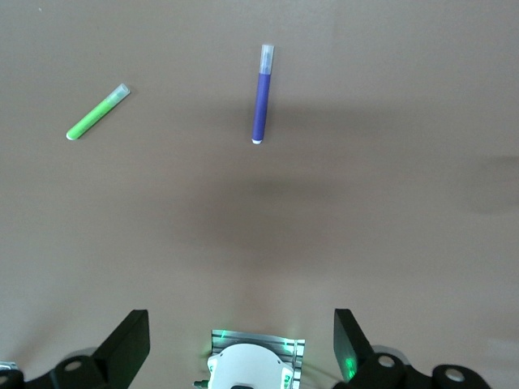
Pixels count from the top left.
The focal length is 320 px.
The distance separating the slim dark purple marker stick at 262,96 from the fingertips is 331 mm.
